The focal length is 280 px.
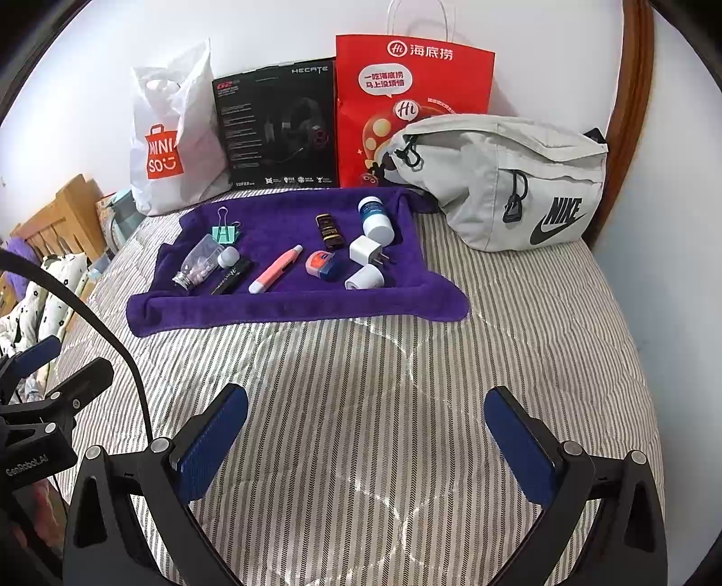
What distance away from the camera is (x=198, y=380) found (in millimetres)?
237

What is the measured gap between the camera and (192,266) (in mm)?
294

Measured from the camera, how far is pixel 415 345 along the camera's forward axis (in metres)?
0.27

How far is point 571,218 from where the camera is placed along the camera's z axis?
318 mm

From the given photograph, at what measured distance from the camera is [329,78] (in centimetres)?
30.1

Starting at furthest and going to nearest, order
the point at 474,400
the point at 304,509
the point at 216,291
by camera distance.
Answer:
the point at 216,291
the point at 474,400
the point at 304,509

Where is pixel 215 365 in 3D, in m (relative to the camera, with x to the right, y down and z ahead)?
(-0.155, 0.059, 0.249)

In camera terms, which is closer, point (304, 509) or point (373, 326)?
point (304, 509)

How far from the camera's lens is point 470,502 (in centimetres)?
17.2

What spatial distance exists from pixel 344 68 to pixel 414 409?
42.8 cm

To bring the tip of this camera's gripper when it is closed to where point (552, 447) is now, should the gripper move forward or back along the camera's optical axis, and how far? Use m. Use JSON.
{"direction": "back", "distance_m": 0.067}

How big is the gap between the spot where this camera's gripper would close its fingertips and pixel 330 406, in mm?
115

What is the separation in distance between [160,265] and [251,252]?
13.2 centimetres

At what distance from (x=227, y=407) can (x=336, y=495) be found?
0.15m

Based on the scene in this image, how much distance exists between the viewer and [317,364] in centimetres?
25.4

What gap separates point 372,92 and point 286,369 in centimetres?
37.6

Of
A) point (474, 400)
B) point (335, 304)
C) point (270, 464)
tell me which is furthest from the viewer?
point (335, 304)

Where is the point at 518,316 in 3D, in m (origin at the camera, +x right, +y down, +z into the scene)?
(0.176, 0.011, 0.288)

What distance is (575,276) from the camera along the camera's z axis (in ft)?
1.10

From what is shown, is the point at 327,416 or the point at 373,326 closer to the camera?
the point at 327,416

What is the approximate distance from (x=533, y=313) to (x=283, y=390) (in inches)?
11.40

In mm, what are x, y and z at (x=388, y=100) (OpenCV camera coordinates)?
(31, -293, 312)

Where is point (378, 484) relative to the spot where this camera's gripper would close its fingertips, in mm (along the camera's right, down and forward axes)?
(8, 102, 56)

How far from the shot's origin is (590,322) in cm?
28.3

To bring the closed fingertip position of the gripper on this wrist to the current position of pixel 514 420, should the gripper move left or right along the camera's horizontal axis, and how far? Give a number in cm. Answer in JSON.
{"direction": "right", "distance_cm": 5.0}

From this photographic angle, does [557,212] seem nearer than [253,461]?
No

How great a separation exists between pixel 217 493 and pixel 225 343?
0.505 ft
